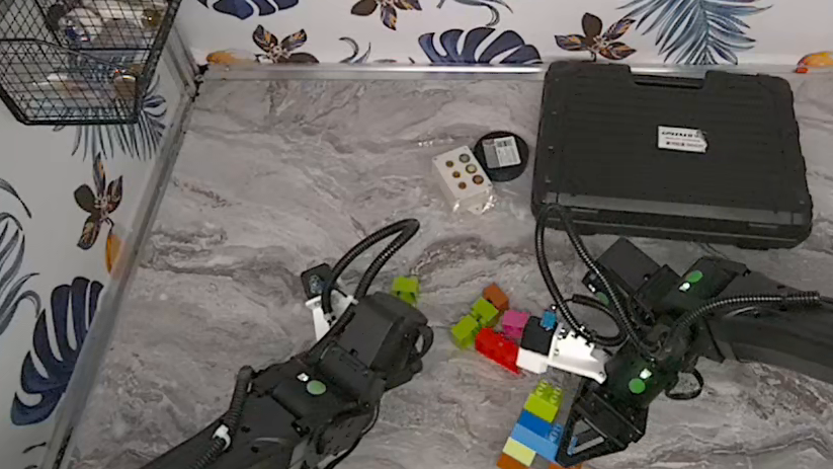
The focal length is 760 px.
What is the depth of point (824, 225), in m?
1.056
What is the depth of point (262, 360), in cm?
93.2
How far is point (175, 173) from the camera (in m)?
1.124
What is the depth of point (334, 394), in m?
0.622
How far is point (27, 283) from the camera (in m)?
0.868
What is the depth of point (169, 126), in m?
1.234
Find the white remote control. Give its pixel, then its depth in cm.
(460, 172), 106.9 cm
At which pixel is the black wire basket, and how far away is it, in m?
(69, 18), 0.850 m
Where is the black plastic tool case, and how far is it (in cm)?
(710, 153), 105.2 cm
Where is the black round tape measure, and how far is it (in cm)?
(503, 154), 111.3 cm
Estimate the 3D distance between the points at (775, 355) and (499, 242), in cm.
50.1
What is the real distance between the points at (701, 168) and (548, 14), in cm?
35.5
